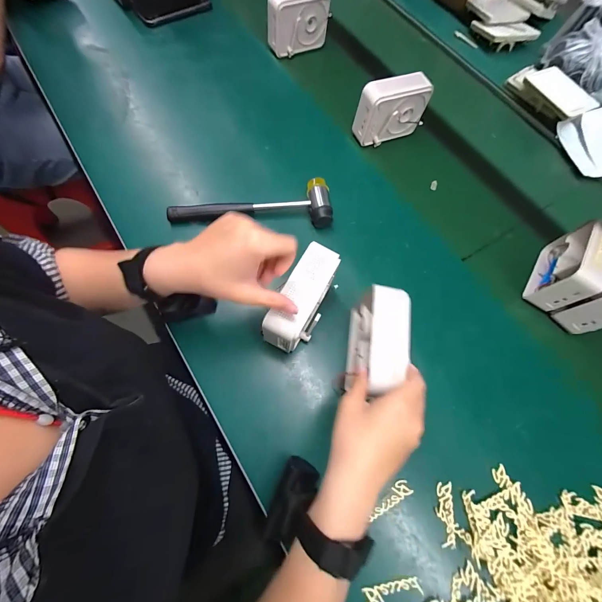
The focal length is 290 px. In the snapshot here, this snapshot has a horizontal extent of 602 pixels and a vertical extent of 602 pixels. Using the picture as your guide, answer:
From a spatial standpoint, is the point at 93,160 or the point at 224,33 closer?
the point at 224,33

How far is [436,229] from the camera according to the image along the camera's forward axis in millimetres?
497

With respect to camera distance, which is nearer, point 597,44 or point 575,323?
point 575,323

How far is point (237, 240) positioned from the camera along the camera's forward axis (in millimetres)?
257

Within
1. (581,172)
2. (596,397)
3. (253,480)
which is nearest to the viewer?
(253,480)

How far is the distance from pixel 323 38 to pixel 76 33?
542 mm

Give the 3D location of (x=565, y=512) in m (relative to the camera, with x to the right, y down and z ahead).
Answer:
(0.318, 0.255, 0.347)

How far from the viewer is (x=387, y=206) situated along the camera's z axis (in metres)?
0.505

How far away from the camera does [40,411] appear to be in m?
0.173

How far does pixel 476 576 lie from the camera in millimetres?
322

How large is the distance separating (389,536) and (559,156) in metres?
0.782

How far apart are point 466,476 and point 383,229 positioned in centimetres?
36.6

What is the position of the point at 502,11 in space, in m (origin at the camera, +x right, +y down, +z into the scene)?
(0.528, -0.760, 0.756)

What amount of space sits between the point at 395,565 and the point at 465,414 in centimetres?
19.3

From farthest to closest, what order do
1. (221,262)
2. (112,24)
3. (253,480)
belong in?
(112,24) > (253,480) > (221,262)

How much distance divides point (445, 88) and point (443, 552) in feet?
3.019

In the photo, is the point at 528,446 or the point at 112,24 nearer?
the point at 528,446

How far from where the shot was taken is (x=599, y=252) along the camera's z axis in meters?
0.396

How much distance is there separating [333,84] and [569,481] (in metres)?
0.798

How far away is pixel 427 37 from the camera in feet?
2.294

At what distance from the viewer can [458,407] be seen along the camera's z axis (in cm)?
38.5

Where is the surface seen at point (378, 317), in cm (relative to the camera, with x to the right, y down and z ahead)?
(9.0, 1.9, 33.6)

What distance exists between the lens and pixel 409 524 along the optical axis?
34.1 cm
